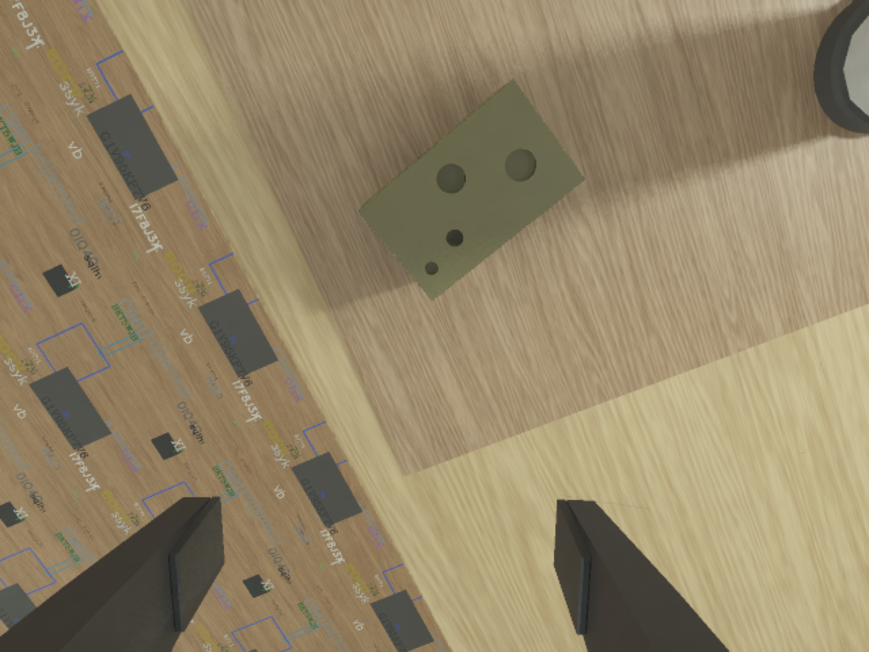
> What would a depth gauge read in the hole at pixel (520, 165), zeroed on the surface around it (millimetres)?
Roughly 7 mm
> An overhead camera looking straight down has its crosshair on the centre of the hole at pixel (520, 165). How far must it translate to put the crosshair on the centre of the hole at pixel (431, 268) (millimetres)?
Roughly 79 mm
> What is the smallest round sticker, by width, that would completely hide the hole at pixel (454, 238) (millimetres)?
Roughly 10 mm
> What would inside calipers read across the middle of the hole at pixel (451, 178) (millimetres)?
Roughly 17 mm
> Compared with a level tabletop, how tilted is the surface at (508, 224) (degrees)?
Roughly 0°
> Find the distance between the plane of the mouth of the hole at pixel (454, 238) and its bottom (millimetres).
Roughly 13 mm
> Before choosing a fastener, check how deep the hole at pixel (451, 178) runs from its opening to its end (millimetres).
Roughly 10 mm
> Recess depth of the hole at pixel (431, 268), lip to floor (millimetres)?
Roughly 6 mm
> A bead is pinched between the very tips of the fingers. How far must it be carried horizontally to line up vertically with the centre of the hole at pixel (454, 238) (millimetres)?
Roughly 48 mm
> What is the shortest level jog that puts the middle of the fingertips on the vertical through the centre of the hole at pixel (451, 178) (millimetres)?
Roughly 77 mm
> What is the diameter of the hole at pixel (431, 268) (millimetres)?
Roughly 8 mm
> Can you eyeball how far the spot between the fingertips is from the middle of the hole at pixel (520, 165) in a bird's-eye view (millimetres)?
Roughly 104 mm
